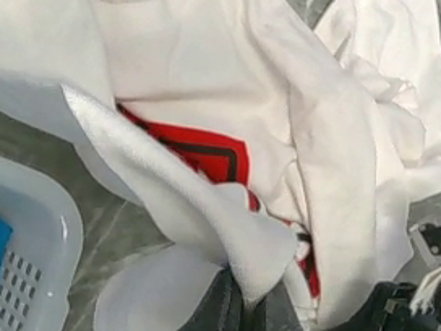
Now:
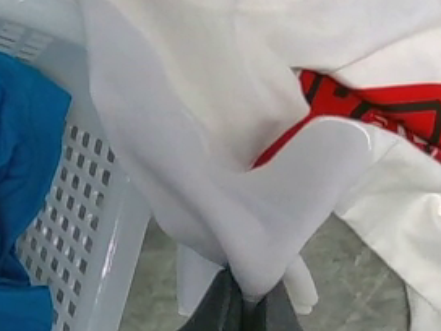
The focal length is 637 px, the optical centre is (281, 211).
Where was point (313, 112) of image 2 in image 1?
hidden
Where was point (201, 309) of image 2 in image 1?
on the gripper
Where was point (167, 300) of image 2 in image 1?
out of view
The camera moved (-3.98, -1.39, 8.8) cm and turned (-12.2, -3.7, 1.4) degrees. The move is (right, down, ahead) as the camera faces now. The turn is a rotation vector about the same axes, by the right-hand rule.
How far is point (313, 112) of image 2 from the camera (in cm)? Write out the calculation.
In image 1: hidden, so can't triangulate
Depth by eye ≈ 38.8 cm
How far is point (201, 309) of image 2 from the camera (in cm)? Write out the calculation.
In image 1: it moves with the camera, so can't triangulate
Depth by eye ≈ 11.8 cm
